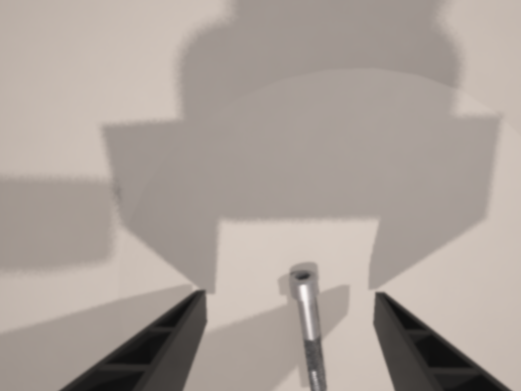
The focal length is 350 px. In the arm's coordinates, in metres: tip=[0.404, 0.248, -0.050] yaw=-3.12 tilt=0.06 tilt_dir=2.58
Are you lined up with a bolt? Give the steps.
Bolt: at (309, 327)
Where the gripper would land: (288, 287)
Gap right in the image ≈ 0.007 m
Gap up in the image ≈ -0.010 m
Image right, in the arm's axes = (cos(yaw), sin(yaw)) = (cos(-3.12), sin(-3.12)) = (-1.000, -0.022)
Image up, in the arm's axes = (-sin(yaw), cos(yaw)) = (0.022, -1.000)
Move = gap right · image right + gap up · image up = 0.007 · (-1.000, -0.022) + (-0.010) · (0.022, -1.000) = (-0.007, 0.010) m
Target = tip + move = (0.404, 0.248) + (-0.007, 0.010) = (0.397, 0.258) m
Length of the move = √((-0.007)² + 0.010²) = 0.012 m
Lined up (within 0.02 m)? 0.012 < 0.02, so yes
